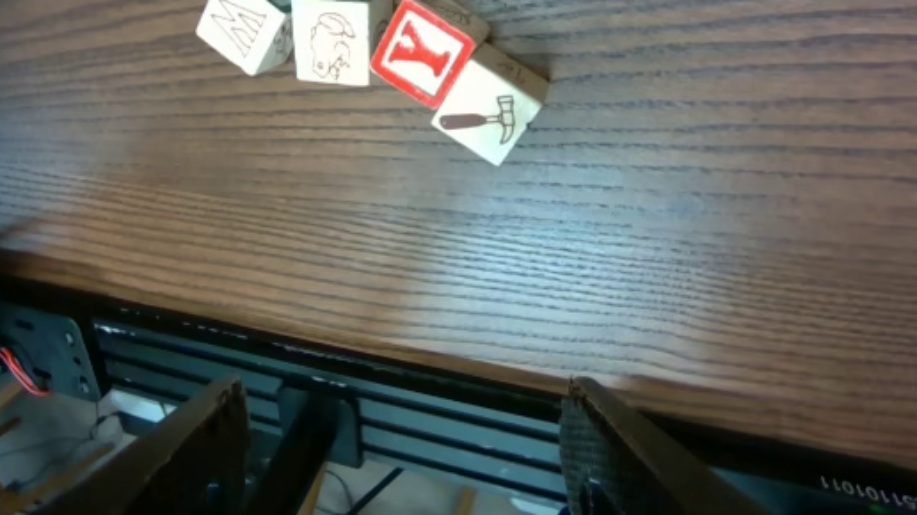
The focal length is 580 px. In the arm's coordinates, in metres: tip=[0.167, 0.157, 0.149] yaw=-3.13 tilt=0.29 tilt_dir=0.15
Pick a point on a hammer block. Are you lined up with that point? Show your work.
Hammer block: pixel (491, 107)
Where the gripper would land: (506, 137)
Offset right in the image ≈ -0.006 m
Offset up in the image ≈ 0.010 m
Image right, in the arm's axes = (cos(yaw), sin(yaw)) = (cos(-3.13), sin(-3.13)) = (-1.000, -0.012)
Image up, in the arm's axes = (-sin(yaw), cos(yaw)) = (0.012, -1.000)
Move = offset right × image right + offset up × image up = -0.006 × (-1.000, -0.012) + 0.010 × (0.012, -1.000) = (0.006, -0.010) m
New position = tip + move = (0.167, 0.157) + (0.006, -0.010) = (0.173, 0.147) m
Length of the move = √(0.006² + (-0.010)²) = 0.012 m
Lined up (within 0.02 m)? 0.012 < 0.02, so yes
